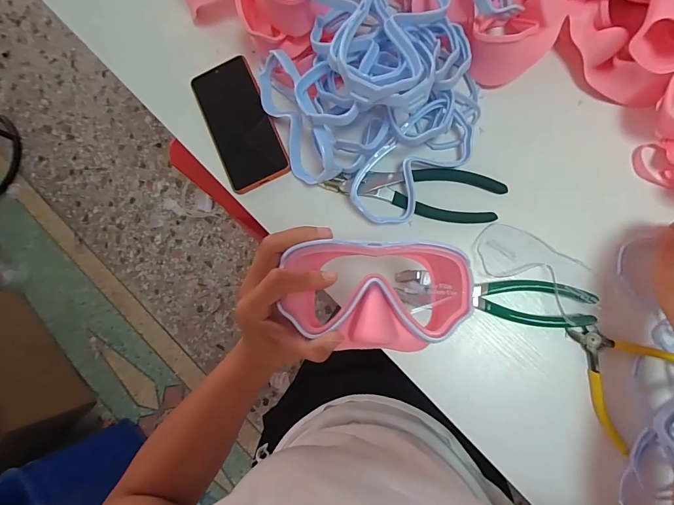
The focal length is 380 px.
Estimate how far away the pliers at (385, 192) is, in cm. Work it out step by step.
Edge pixels: (328, 188), (493, 212)
Real span across the view: about 18.5 cm
Apparent span = sqrt((493 - 328)^2 + (212 - 188)^2) = 167 px
Depth = focal length * real span / apparent span = 380 * 18.5 / 167 = 42.1 cm
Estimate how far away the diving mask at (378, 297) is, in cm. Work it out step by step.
Edge pixels: (278, 302), (472, 311)
Real span across the view: about 15.4 cm
Apparent span = sqrt((472 - 278)^2 + (311 - 302)^2) = 194 px
Depth = focal length * real span / apparent span = 380 * 15.4 / 194 = 30.2 cm
